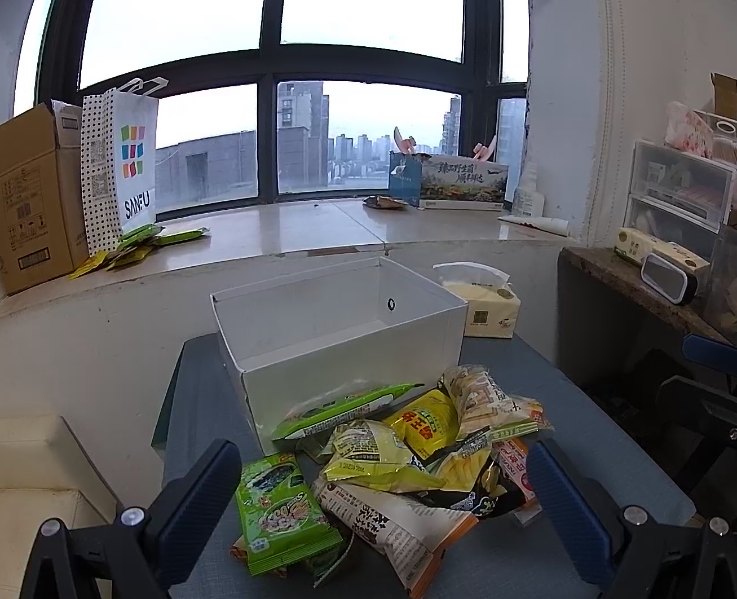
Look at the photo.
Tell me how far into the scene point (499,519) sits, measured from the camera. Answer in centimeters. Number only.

27.1

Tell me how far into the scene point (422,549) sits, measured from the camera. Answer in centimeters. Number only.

20.3

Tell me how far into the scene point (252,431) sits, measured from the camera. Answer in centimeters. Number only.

37.0

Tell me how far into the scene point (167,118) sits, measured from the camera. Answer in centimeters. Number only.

84.8

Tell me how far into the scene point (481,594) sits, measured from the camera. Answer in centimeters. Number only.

20.1

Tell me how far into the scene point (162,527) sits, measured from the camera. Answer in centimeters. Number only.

5.8

